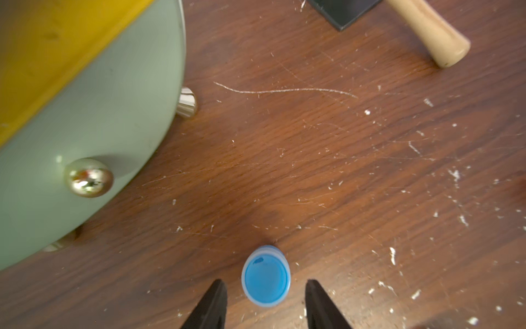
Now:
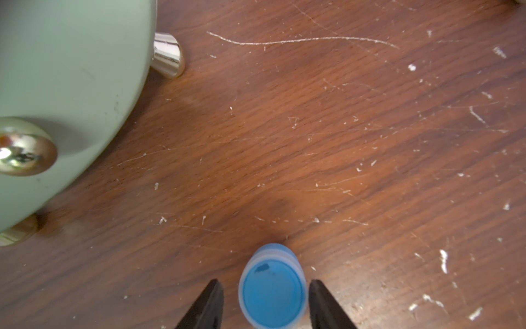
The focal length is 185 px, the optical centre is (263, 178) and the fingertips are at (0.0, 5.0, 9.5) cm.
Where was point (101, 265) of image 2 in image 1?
[128, 266]
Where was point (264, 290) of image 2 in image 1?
[260, 276]
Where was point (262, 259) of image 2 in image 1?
[258, 254]
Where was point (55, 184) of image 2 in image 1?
[100, 202]
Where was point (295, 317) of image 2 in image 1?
[281, 295]
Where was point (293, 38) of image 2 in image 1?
[280, 89]
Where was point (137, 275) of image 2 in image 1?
[158, 273]
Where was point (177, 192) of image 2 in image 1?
[190, 206]
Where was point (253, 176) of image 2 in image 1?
[250, 193]
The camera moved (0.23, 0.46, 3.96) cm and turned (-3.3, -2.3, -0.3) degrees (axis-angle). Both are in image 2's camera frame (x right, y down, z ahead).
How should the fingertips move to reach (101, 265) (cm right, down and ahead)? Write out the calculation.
Match in image 1: (128, 266)
Lens distortion: small
Without the rotation = (128, 266) rotated by (3.3, 2.3, 0.3) degrees = (142, 250)
Parallax in x = 142 - 101 = 41 px
Pixels from centre = 142 - 263 = -121 px
Depth = (focal length × move right - pixels from centre × move ahead) / parallax = (185 × 0.23 - (-121) × 3.96) / 41 = (42.55 - (-479.16)) / 41 = 521.71 / 41 = 12.7 cm
Right of the camera ≈ -11.2 cm
Down from the camera ≈ 5.5 cm
From the fingertips = (right, down, depth) - fingertips = (-11.2, 5.5, 12.7) - (0.0, 5.0, 9.5) = (-11.2, 0.5, 3.2) cm
Would the fingertips close on that exact spot? no
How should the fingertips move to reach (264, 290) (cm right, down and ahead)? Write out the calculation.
Match in image 1: (260, 276)
Lens distortion: small, but non-square pixels can throw off triangulation
Depth ≈ 8.5 cm
Right of the camera ≈ 0.1 cm
Down from the camera ≈ 4.8 cm
From the fingertips = (right, down, depth) - fingertips = (0.1, 4.8, 8.5) - (0.0, 5.0, 9.5) = (0.1, -0.2, -1.0) cm
Would the fingertips close on that exact spot? yes
